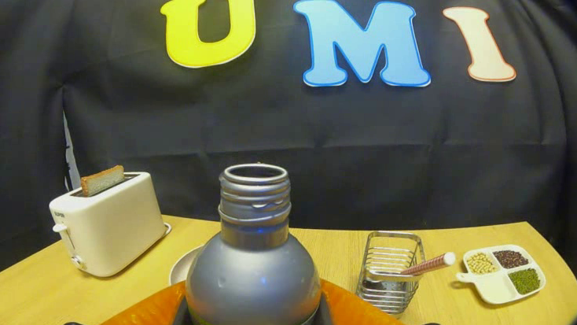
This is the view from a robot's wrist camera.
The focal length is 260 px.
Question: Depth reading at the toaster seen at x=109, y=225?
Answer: 34.3cm.

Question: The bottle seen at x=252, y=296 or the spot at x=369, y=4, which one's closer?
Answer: The bottle seen at x=252, y=296.

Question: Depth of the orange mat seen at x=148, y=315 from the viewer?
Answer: 8.2cm.

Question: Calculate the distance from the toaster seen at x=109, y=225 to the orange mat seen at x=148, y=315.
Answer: 35.5cm.

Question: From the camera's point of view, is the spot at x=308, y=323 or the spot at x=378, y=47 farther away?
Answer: The spot at x=378, y=47.

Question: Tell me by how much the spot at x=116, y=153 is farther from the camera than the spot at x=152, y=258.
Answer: 33.5cm.

